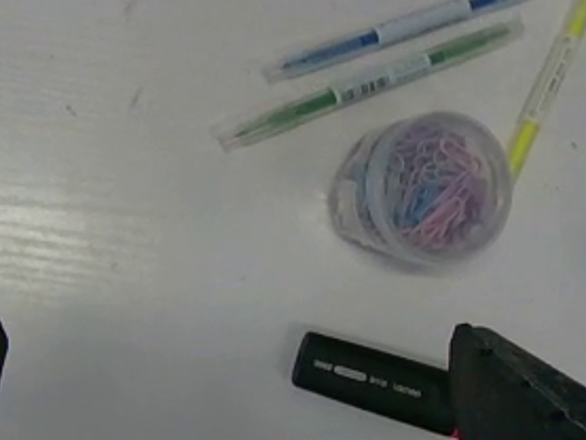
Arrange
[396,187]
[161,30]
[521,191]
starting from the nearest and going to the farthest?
[396,187]
[161,30]
[521,191]

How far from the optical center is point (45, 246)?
0.331 meters

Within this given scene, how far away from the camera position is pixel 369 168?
1.070 ft

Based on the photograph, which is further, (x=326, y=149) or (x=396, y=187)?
(x=326, y=149)

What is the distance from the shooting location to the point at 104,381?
0.332 m

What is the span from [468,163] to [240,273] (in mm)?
104

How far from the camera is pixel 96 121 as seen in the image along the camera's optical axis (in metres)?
0.341

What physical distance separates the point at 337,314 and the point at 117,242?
9.9 cm

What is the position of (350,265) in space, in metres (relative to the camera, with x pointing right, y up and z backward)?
(0.025, -0.020, -0.365)

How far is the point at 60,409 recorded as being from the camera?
0.327 m

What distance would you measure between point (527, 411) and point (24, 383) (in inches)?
10.24

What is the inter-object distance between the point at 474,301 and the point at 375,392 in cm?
6.7

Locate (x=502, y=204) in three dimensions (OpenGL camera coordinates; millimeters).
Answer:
(84, 6, -340)

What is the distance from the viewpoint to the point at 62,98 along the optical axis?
0.338 meters

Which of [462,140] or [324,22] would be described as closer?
[462,140]

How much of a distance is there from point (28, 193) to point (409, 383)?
176mm

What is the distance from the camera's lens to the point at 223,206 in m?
0.352

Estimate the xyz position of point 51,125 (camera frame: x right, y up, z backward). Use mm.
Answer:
(-98, 38, -336)

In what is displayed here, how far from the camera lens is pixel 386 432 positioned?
14.25 inches

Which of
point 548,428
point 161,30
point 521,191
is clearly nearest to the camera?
point 548,428

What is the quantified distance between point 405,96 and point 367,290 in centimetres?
8.9

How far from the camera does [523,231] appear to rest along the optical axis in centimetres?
38.8

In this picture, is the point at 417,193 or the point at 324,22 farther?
the point at 324,22
